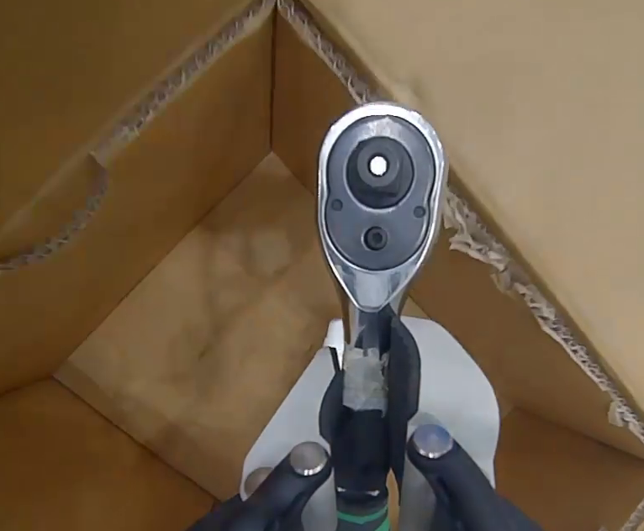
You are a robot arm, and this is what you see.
Estimate the distance between the camera and the ratchet at x=377, y=197. [m] Format: JSON
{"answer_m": 0.106}
How far does point x=70, y=404 lie from the point of view of this shot? [m] Format: JSON
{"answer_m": 0.281}
What's the camera's distance to point x=209, y=264? [m] Format: JSON
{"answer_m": 0.309}
Which is further off, point x=232, y=48 or point x=358, y=307? Format: JSON
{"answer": "point x=232, y=48"}
